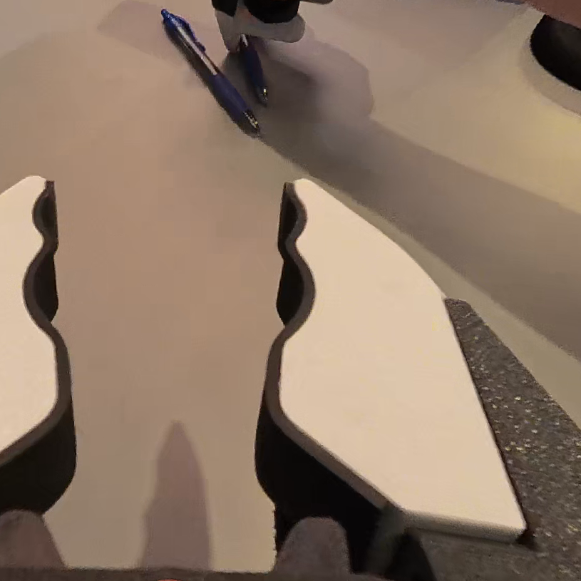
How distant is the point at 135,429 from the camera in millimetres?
267

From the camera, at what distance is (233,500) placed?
10.27 inches

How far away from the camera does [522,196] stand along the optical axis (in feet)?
1.191

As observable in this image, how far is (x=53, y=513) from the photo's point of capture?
0.806ft

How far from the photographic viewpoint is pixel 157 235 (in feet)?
1.040

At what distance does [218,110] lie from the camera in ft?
1.213
